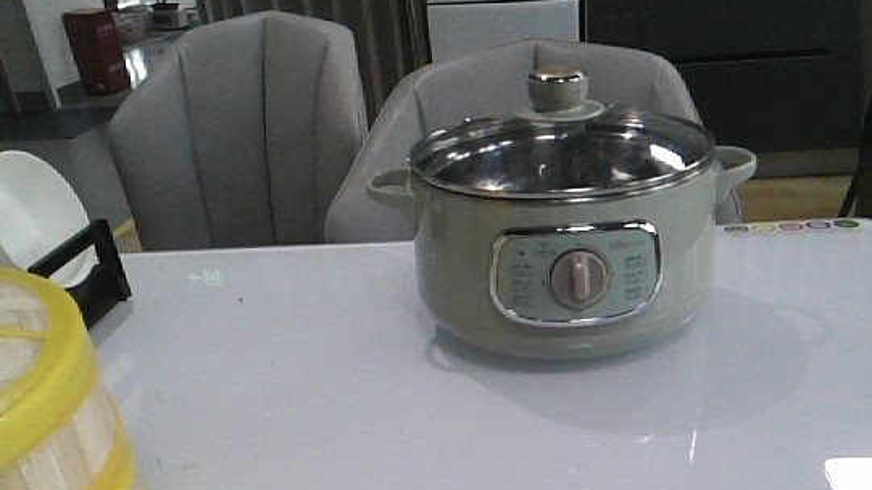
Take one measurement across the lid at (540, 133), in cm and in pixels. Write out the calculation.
Actual size ≈ 22.9 cm
Edge pixels: (431, 133), (710, 133)
Apparent size = 710 - 431 = 279 px
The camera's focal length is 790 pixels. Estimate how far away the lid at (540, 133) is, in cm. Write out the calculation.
Distance from the camera = focal length * actual size / apparent size = 790 * 22.9 / 279 = 64.8 cm
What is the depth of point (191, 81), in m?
1.487
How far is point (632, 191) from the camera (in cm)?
53.7
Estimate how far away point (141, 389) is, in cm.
62.5
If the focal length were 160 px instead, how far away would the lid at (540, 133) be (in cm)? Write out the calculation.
Distance from the camera = focal length * actual size / apparent size = 160 * 22.9 / 279 = 13.1 cm
